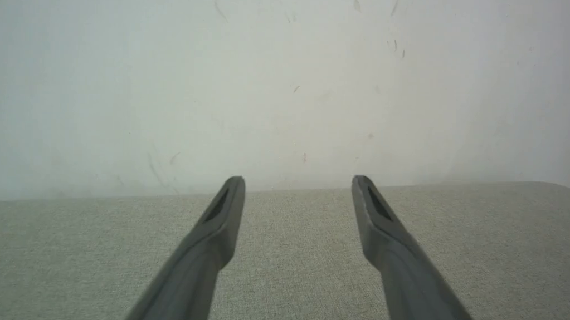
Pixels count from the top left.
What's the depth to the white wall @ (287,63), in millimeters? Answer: ~433 millimeters.
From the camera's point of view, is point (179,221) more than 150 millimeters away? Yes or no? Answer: Yes.
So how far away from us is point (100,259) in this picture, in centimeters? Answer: ~28.4 centimeters.
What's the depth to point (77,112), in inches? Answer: ~16.7 inches.
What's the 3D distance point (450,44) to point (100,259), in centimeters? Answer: ~59.1 centimeters.
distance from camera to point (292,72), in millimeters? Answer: ~441 millimeters.
